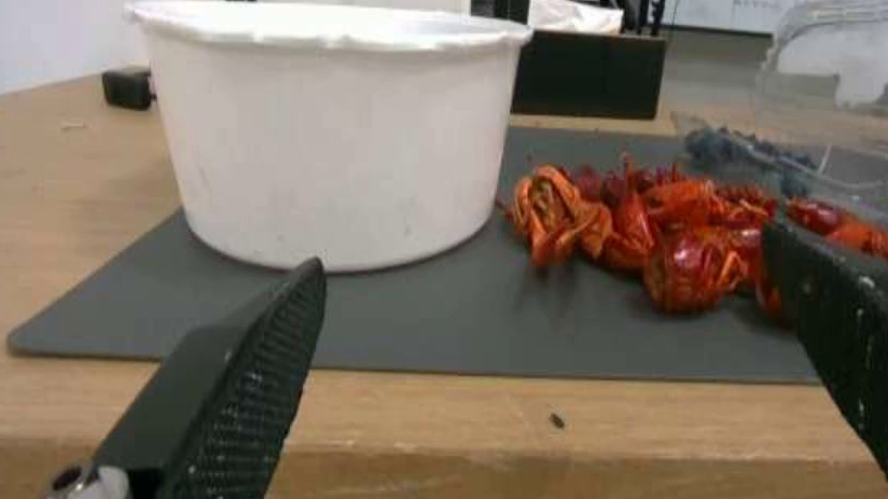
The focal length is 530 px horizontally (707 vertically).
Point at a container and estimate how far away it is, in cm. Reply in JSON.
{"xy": [336, 132], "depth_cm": 23.8}
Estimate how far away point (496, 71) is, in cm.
27.2
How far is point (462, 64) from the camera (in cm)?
25.0
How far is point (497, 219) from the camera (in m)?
0.341
